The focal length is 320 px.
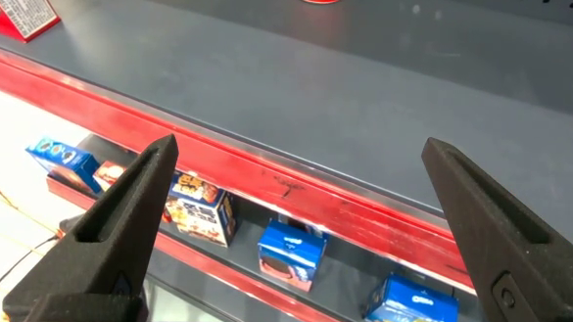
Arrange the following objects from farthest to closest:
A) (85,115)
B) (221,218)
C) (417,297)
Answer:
(221,218)
(417,297)
(85,115)

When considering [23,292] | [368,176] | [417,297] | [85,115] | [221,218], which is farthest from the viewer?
[221,218]

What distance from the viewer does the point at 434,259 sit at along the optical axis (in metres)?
0.265

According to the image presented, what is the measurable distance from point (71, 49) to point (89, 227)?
0.323m

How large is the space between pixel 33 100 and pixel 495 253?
1.367 feet

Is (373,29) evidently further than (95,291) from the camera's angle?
Yes

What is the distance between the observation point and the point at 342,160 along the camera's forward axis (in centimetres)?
26.2

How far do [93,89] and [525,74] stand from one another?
430mm

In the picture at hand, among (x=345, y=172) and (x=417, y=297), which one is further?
(x=417, y=297)

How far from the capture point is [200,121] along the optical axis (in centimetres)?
27.7

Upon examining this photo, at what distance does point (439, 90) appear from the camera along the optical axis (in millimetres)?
316

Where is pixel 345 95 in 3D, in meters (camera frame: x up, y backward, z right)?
(0.062, -0.304, 0.055)

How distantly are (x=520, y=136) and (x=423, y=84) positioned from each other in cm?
9.6

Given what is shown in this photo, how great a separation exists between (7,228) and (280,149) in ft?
4.330

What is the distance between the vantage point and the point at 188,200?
51.3cm

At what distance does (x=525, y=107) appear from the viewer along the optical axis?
31.0cm

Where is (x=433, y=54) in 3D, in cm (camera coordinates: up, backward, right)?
(11.4, -34.4, 15.6)

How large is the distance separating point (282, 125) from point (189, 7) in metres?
0.207

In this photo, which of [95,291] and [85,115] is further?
[85,115]

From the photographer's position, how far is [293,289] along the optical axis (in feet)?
1.853

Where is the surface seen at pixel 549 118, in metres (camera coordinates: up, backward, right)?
(0.040, -0.304, 0.246)

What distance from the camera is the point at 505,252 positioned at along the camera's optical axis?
0.264 feet

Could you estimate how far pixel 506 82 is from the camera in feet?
1.072
